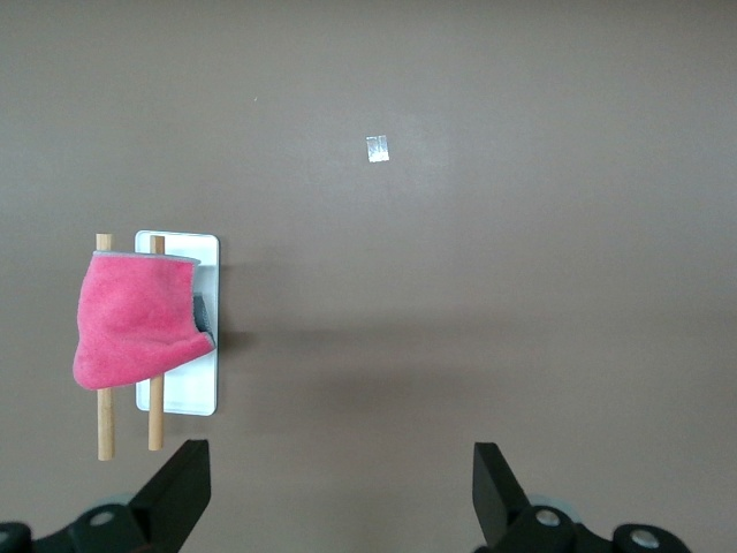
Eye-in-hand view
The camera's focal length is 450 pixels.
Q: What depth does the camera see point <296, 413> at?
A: Looks like 59.5 centimetres.
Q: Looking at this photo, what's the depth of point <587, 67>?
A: Approximately 53.2 centimetres.
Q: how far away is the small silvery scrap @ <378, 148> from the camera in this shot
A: 55.0 centimetres, roughly.
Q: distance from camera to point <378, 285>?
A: Maybe 57.0 centimetres.
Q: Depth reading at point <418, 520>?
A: Estimated at 60.9 centimetres.
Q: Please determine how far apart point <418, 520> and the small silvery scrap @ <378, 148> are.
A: Around 49.9 centimetres.
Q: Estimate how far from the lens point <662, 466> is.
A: The depth is 59.1 centimetres.
